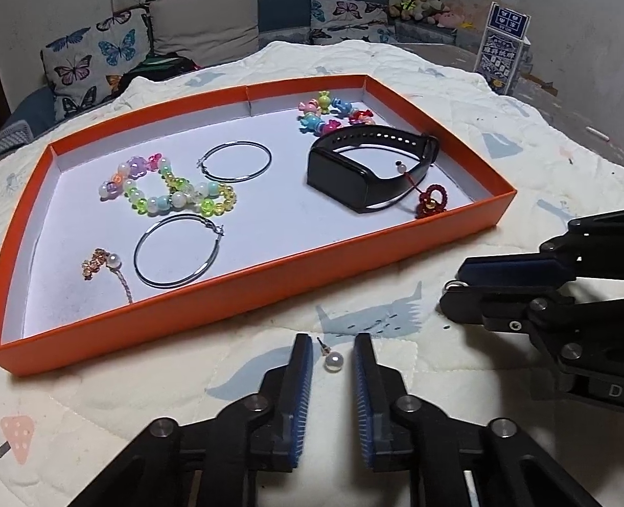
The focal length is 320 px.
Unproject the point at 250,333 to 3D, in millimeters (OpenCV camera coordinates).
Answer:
(-26, 33, 128)

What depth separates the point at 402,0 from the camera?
1709 millimetres

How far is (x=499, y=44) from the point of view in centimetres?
30.7

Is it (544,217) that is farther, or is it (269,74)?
(269,74)

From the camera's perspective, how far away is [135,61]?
3.944ft

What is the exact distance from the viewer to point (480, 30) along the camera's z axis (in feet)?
4.61

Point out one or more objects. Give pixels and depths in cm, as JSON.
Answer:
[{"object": "patterned box", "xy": [506, 43], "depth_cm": 29.8}, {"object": "pearl stud earring", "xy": [333, 361], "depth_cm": 12.1}, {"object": "orange tray", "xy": [243, 293], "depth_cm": 11.9}]

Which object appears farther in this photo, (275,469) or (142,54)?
(142,54)

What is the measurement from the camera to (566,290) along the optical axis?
14.0 centimetres

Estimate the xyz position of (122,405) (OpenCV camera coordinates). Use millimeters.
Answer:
(-80, 62, 101)

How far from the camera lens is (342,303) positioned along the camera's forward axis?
139 mm

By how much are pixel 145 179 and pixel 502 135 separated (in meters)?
0.31

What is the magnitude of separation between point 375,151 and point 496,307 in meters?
0.15

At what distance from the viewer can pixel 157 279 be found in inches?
5.58

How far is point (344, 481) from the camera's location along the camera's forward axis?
8.9 centimetres

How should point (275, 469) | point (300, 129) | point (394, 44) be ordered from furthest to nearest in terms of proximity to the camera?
point (394, 44), point (300, 129), point (275, 469)

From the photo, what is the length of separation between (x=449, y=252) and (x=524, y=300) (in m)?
0.06

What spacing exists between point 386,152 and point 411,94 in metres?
0.13
